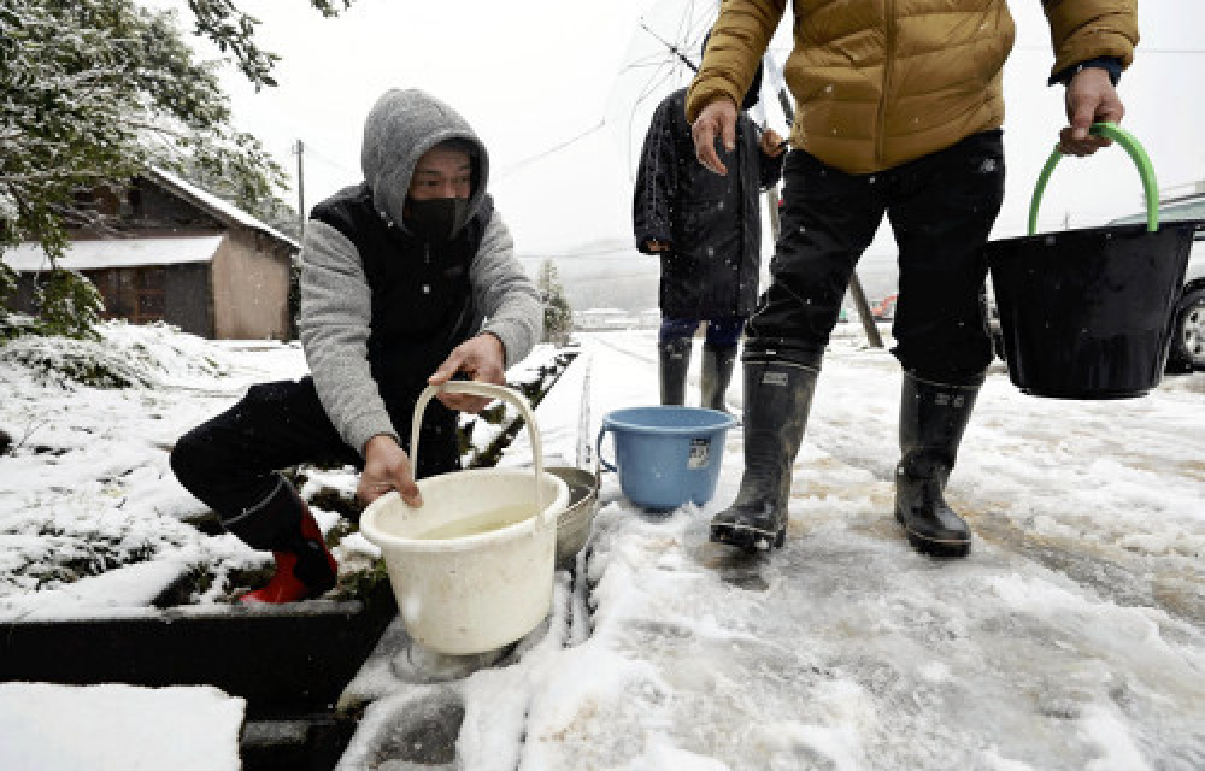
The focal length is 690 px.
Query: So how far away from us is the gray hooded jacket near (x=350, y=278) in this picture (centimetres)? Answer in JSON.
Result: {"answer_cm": 135.5}
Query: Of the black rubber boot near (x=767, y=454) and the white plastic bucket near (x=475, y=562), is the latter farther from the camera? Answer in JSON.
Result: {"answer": false}
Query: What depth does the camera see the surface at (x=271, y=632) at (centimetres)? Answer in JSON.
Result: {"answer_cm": 115.7}
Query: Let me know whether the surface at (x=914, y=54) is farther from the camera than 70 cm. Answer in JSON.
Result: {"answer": true}
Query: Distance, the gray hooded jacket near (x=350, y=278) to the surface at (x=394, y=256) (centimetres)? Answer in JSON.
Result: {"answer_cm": 11.6}
